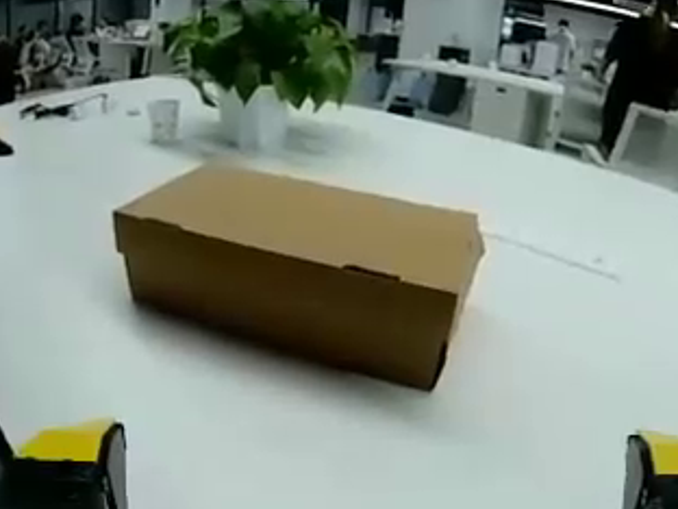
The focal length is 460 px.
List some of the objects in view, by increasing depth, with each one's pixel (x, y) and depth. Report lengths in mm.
brown cardboard box: [366, 283]; 308 mm
green potted plant: [253, 61]; 740 mm
clear cup: [164, 116]; 851 mm
white office chair: [581, 116]; 2942 mm
white desk: [548, 94]; 2983 mm
white desk: [114, 53]; 4780 mm
computer monitor: [522, 31]; 5656 mm

